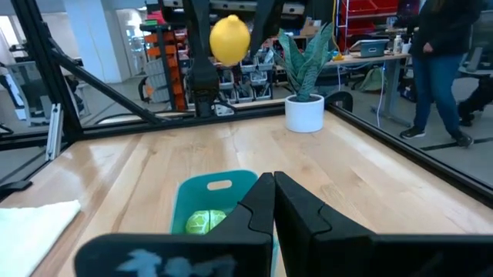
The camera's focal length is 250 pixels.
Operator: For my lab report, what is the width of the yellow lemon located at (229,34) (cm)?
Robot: Approximately 4.4 cm
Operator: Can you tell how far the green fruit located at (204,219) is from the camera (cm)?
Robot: Approximately 27.8 cm
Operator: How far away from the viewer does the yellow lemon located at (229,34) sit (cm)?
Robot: Approximately 25.0 cm
